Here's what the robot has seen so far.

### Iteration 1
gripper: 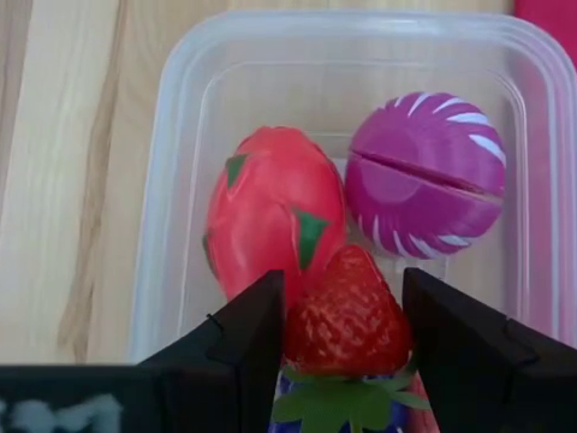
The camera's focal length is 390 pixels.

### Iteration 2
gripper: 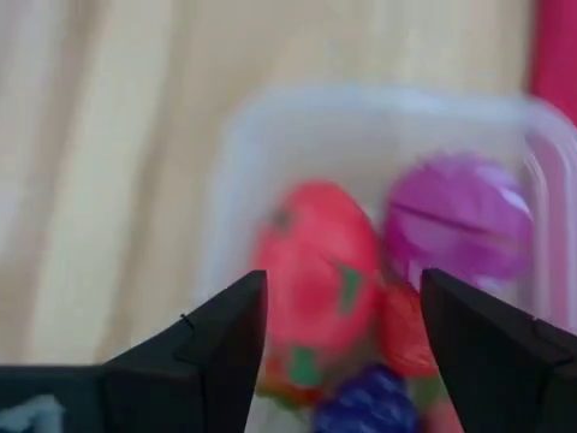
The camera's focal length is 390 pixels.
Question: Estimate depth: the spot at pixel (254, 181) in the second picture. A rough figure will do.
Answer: 19 cm


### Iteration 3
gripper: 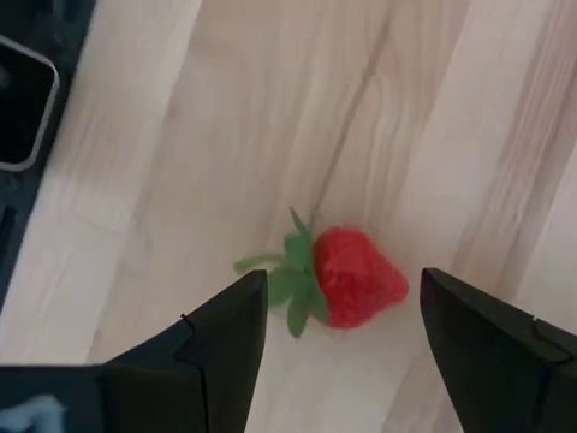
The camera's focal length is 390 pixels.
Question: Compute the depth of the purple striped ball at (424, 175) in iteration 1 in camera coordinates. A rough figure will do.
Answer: 12 cm


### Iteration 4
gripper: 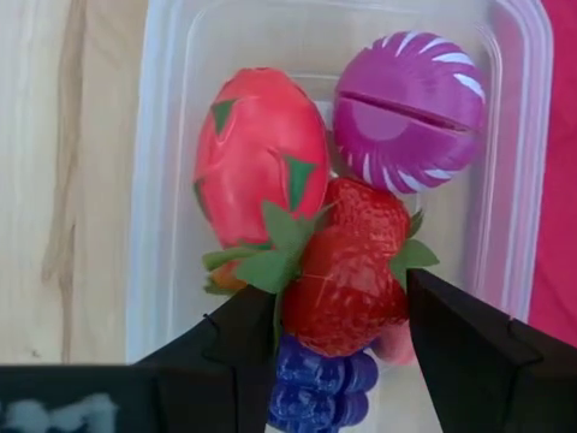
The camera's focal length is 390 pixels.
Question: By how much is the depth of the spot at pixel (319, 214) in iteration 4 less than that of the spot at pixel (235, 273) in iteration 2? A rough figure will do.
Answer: 5 cm

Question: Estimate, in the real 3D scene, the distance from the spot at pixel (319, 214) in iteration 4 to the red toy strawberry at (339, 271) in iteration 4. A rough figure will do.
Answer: 4 cm

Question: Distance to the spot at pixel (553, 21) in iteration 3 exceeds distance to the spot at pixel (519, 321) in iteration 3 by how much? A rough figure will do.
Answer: 5 cm

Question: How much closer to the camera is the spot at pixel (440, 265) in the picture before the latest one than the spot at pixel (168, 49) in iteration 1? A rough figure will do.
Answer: 5 cm

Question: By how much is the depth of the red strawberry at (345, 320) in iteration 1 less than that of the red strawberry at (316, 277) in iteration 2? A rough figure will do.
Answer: 4 cm

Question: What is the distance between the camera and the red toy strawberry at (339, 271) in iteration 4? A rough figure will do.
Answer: 9 cm

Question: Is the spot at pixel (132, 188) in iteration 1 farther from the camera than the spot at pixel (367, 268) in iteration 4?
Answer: yes

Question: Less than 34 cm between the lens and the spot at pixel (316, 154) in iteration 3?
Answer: yes

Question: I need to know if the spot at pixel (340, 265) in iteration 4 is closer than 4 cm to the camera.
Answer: no

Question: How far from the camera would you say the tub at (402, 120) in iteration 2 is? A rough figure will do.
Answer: 18 cm

